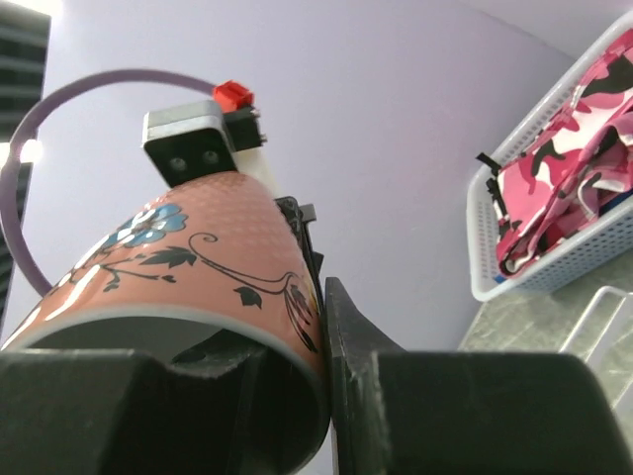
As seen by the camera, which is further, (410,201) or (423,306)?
(423,306)

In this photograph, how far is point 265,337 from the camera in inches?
3.36

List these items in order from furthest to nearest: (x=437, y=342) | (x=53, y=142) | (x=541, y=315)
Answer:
(x=437, y=342) → (x=53, y=142) → (x=541, y=315)

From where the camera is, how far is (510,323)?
638mm

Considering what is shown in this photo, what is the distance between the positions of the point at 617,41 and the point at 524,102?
0.670 feet

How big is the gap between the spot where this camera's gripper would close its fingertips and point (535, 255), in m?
0.418

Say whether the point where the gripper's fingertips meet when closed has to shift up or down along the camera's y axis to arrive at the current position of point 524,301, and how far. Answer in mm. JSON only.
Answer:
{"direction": "down", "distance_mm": 88}

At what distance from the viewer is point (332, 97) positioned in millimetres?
664

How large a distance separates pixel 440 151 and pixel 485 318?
314mm

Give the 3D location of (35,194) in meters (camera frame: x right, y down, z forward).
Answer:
(-0.524, -0.074, 0.698)

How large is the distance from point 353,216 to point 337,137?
0.482ft

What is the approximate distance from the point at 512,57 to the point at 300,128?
1.243ft

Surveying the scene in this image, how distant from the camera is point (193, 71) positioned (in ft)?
2.113

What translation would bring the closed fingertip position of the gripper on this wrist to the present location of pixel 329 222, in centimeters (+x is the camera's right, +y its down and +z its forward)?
(1.6, -4.3, 58.0)

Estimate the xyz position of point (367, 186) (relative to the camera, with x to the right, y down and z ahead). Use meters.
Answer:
(0.079, -0.089, 0.711)

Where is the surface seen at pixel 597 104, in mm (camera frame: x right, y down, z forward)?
(337, -161, 473)

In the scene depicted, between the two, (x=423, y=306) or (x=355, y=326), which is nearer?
(x=355, y=326)

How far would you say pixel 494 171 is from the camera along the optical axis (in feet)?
2.154

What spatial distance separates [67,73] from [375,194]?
0.560 metres

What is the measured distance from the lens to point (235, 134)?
0.209m

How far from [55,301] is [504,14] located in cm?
72.8

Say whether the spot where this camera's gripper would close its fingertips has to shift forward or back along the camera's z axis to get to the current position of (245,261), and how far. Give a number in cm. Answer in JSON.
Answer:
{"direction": "back", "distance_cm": 4.5}

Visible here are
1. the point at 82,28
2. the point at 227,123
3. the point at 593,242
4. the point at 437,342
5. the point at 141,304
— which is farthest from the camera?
the point at 437,342

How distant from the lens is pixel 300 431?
0.352 feet

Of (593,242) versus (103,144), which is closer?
(593,242)

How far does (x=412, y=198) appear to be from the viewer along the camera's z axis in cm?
72.0

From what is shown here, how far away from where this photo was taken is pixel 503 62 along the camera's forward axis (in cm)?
65.3
